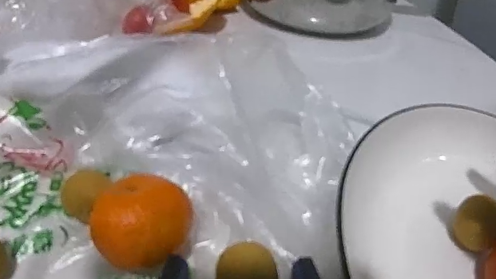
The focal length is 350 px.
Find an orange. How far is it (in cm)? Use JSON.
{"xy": [140, 222], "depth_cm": 11.7}
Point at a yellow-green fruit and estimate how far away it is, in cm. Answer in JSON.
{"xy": [245, 271], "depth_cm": 11.7}
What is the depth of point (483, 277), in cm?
12.5
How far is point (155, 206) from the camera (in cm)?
12.1
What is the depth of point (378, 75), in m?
0.243
